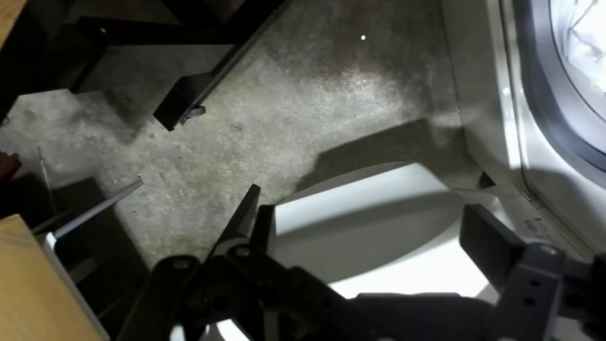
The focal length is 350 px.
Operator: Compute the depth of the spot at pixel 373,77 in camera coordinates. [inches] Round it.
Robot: About 42 inches.
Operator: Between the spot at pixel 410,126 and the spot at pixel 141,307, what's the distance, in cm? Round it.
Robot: roughly 109 centimetres
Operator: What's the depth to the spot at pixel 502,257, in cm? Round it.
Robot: Somewhere near 13 centimetres.
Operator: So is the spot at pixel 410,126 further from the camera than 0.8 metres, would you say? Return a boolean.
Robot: true
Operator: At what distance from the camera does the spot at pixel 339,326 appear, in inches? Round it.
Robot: 3 inches, roughly.
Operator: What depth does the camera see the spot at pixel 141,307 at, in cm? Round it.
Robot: The spot at pixel 141,307 sits about 9 centimetres away.
